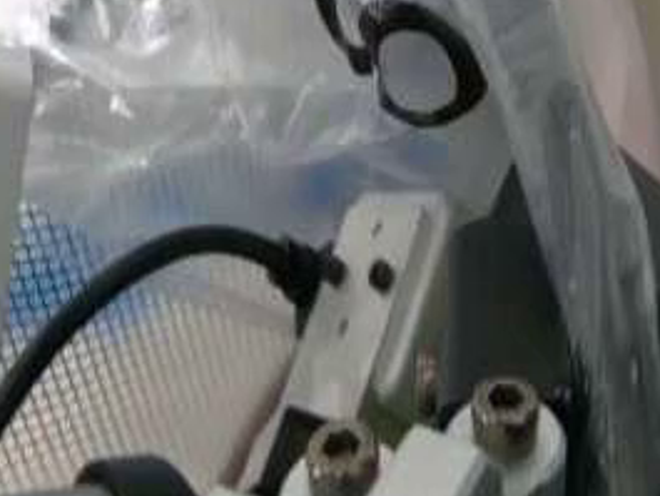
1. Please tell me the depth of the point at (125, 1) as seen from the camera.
7.1 inches
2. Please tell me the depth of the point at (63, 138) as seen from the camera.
8.1 inches
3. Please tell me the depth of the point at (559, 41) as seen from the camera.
3.8 inches
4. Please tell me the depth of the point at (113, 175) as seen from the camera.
8.0 inches
